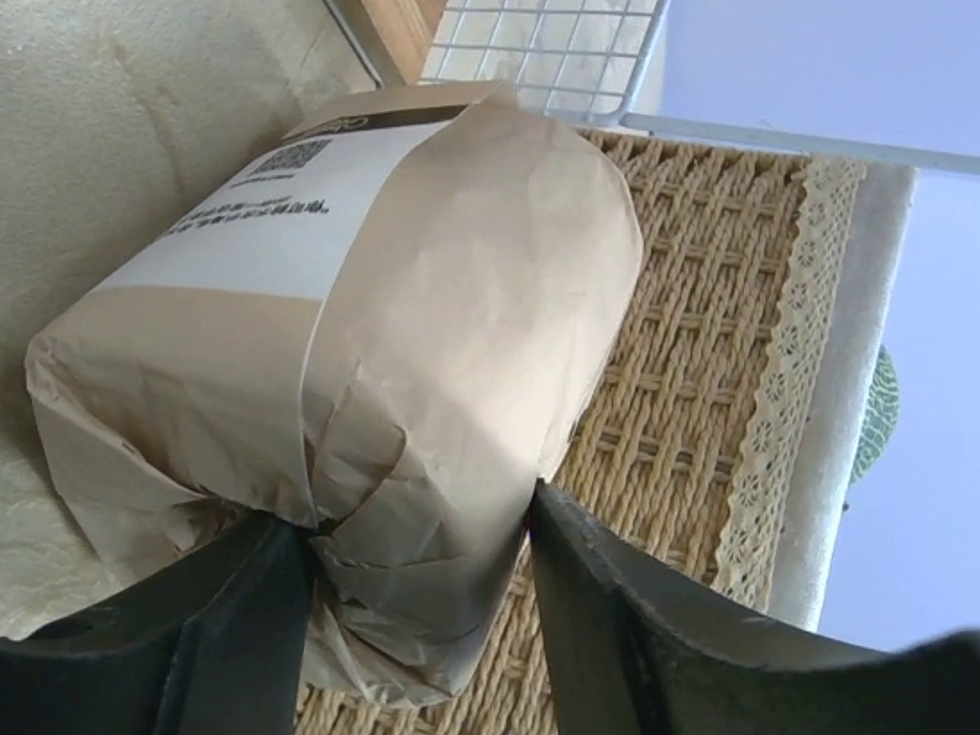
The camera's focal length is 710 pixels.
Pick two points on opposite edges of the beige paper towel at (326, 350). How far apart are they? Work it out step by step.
Real span ≈ 9.1 cm
Endpoints: (123, 264), (564, 452)
Span in the image = sqrt((564 - 123)^2 + (452 - 264)^2) = 479 px
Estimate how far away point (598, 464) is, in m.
0.29
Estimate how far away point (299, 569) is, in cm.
12.1
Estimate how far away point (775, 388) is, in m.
0.29
